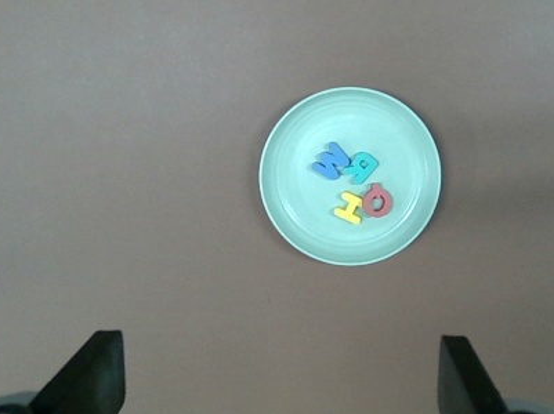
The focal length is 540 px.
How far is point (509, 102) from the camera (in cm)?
60.0
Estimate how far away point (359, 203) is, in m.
0.610
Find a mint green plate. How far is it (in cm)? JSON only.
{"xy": [365, 120], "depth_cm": 60.2}
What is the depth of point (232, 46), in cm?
60.1
